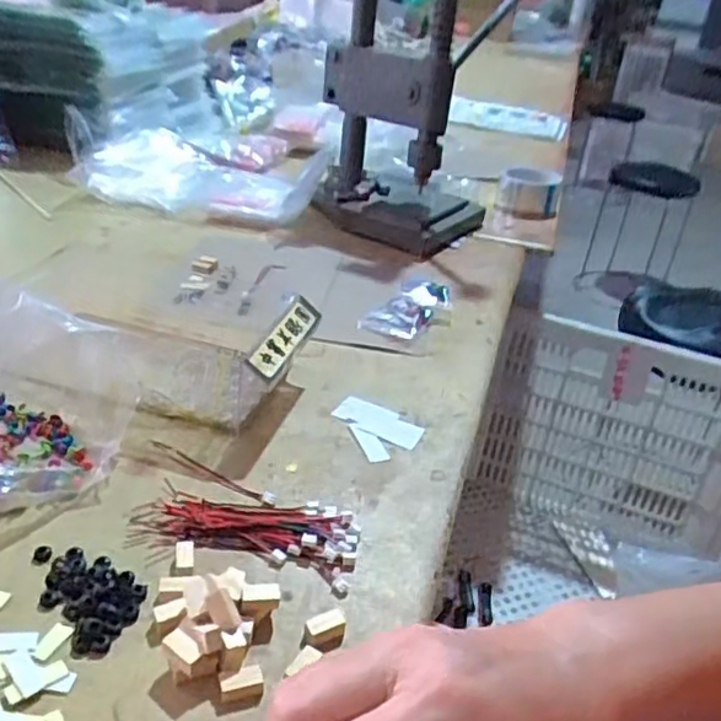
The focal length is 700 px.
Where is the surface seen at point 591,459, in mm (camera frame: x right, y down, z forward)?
(352, 152, 1073)

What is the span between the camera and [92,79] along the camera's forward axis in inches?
40.48

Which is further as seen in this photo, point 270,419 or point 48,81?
point 48,81

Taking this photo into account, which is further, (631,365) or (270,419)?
(631,365)

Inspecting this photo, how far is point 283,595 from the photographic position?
1.322 ft

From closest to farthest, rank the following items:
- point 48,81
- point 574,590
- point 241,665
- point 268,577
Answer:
point 241,665 → point 268,577 → point 574,590 → point 48,81

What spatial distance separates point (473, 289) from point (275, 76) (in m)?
0.840

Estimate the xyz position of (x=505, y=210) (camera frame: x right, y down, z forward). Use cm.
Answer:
(22.6, -23.4, 109.8)

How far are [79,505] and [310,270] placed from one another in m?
0.426

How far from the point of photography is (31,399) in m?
0.548

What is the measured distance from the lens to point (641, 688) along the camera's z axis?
10.26 inches

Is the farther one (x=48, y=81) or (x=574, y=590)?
(x=48, y=81)

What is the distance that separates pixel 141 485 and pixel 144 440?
0.052 meters

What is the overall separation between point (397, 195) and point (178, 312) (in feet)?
1.413

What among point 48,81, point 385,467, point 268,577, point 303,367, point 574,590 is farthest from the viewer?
point 48,81

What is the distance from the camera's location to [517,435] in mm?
1105

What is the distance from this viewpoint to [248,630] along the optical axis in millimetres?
371

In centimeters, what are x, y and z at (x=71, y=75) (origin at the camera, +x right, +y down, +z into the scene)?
(-42.5, -42.0, 104.0)

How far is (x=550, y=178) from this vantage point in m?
1.079

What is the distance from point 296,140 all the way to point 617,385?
0.706 meters

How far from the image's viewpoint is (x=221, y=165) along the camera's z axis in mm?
1039

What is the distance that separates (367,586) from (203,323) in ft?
1.099

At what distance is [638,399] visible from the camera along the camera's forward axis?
3.297ft
